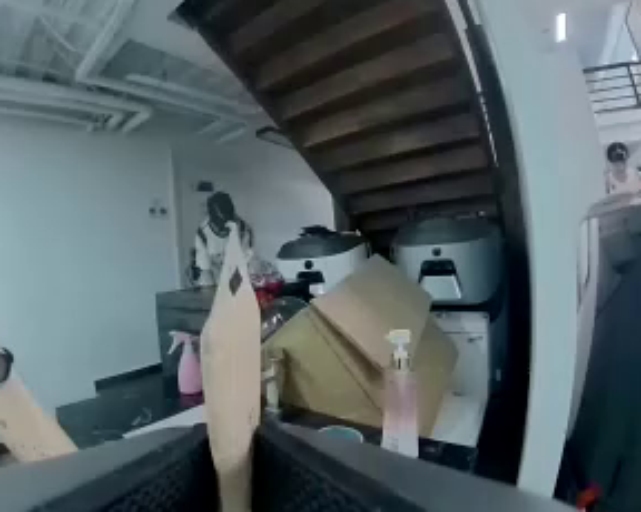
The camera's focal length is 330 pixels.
Q: How far do you reckon the surface at (334, 85) is from the surface at (181, 205), in m?
A: Around 1.91 m, point to point.
Q: Give me the range from the camera to the surface at (457, 170). (Unit: m)
A: That's 2.47 m.
Q: Report the depth value at the surface at (334, 85). (Unit: m)
A: Depth: 2.08 m.
Q: In three-dimensional space, how far apart are the surface at (363, 281) and the surface at (412, 299), in m?
A: approx 0.22 m
Q: From the camera's point of view, which is nearer: the surface at (181, 205) or the surface at (123, 103)?
A: The surface at (123, 103) is closer to the camera.
Q: Say the depth of the surface at (363, 281). (Unit: m)
A: Maybe 0.99 m.
Q: Estimate how far from the lens the surface at (194, 139) is. (Unit: m)
A: That's 3.28 m.
